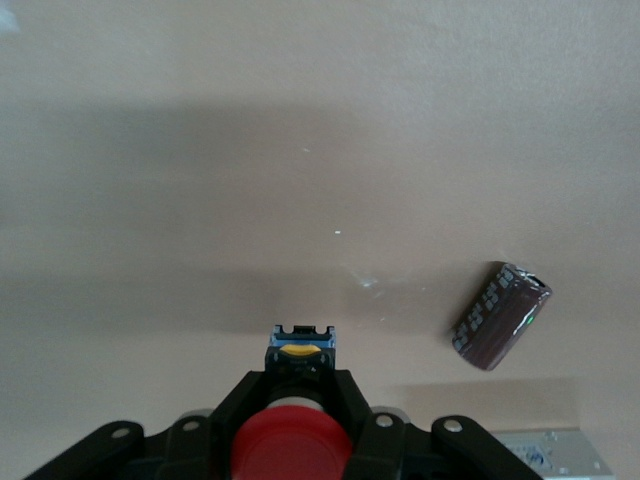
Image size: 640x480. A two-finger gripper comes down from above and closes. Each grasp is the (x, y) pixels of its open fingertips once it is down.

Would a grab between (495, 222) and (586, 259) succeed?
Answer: No

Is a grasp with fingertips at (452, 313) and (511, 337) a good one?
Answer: Yes

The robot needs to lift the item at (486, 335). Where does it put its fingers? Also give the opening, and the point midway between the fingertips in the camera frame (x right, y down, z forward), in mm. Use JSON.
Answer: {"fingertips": [[447, 360], [534, 247]], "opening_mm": 90, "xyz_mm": [102, 39, 238]}

